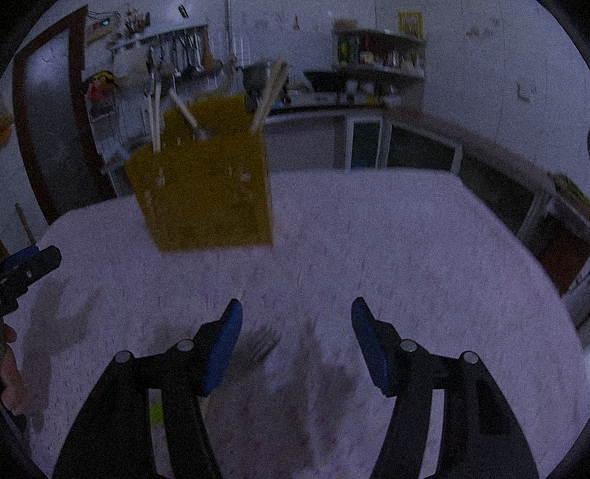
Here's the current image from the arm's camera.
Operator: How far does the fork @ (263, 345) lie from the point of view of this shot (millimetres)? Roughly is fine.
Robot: 166 mm
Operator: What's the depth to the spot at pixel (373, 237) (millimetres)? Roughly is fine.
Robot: 258 mm
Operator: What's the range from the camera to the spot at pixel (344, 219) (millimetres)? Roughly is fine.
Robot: 286 mm
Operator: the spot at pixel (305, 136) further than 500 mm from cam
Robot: Yes
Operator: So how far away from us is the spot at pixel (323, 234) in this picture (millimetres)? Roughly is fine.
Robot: 266 mm
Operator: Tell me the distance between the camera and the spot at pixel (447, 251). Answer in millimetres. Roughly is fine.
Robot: 232 mm
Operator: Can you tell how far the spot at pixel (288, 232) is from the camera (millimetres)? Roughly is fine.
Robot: 272 mm
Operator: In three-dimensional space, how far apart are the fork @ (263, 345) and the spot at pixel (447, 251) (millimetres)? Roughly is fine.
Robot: 230 mm
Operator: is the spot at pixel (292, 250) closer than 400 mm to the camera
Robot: Yes
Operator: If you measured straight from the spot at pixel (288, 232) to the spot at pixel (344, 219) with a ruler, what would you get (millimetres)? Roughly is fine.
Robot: 75 mm
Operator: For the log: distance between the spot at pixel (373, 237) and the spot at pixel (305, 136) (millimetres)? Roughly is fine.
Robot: 986 mm
